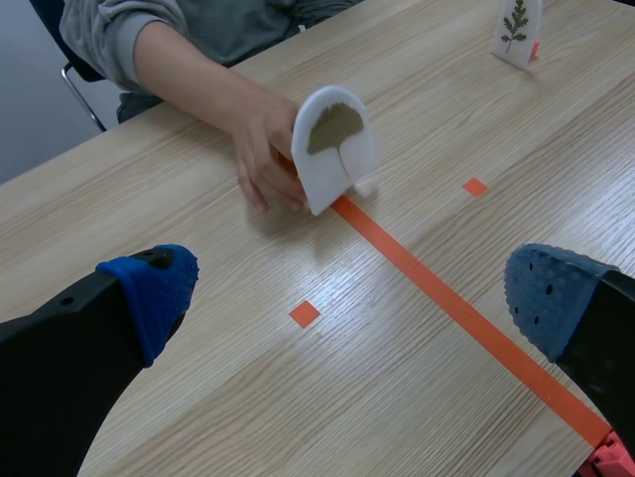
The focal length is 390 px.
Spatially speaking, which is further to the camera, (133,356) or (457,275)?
(457,275)

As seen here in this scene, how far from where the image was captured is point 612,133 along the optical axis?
0.420 metres

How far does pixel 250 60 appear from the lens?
1.919ft

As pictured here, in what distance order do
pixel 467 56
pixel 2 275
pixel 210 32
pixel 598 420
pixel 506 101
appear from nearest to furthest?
pixel 598 420, pixel 2 275, pixel 506 101, pixel 467 56, pixel 210 32

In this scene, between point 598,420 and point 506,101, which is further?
point 506,101

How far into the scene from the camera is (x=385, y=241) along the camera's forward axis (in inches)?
14.73

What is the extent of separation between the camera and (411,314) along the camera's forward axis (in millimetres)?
330

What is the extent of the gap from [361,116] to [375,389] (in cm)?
23.2

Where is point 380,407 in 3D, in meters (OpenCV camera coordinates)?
(0.045, 0.121, 0.292)

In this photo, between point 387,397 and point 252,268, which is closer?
point 387,397

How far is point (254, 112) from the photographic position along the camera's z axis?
0.383 meters

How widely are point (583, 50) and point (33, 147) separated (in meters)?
1.127

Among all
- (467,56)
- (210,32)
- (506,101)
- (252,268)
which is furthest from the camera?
(210,32)

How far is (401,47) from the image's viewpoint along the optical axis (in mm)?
561

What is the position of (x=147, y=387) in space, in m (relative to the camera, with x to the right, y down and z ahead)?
(-0.144, 0.116, 0.321)

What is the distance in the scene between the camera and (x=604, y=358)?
0.079 metres

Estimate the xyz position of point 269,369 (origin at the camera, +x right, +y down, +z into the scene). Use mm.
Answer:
(-42, 100, 318)

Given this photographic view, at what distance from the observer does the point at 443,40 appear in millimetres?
559

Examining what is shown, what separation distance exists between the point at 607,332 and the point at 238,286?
317 mm

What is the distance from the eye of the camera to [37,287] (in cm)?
39.1

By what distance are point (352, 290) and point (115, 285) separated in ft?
0.915

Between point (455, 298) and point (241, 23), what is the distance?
64.3cm

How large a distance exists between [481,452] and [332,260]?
19.3 centimetres
